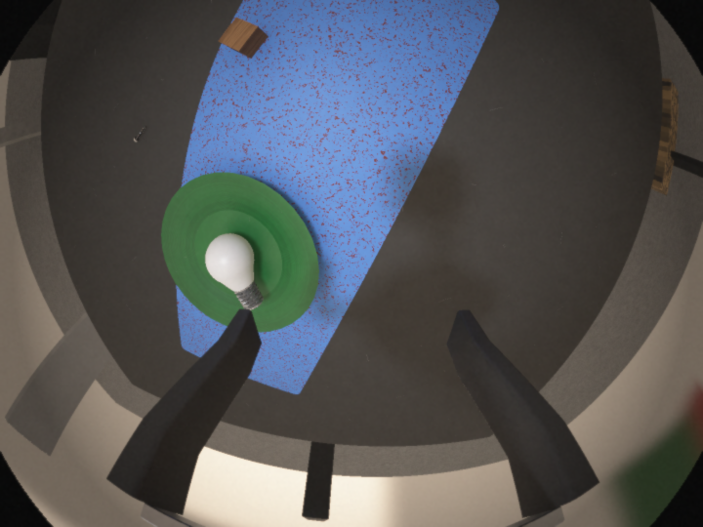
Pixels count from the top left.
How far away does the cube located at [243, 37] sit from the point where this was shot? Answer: 0.129 m
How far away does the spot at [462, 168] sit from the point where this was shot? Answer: 0.205 m
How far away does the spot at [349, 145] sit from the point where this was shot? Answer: 0.201 m
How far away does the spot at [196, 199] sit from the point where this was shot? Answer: 0.214 m
